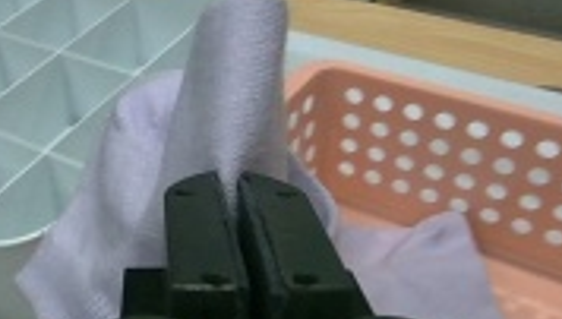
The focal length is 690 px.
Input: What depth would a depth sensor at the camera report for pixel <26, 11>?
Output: 0.461 meters
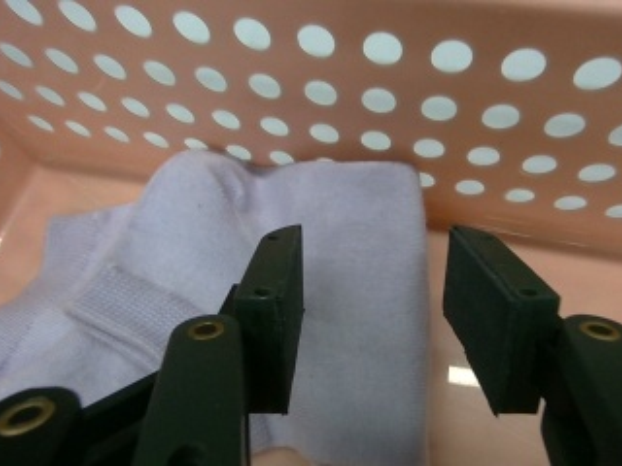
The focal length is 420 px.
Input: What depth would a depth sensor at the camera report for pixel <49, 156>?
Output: 0.169 meters
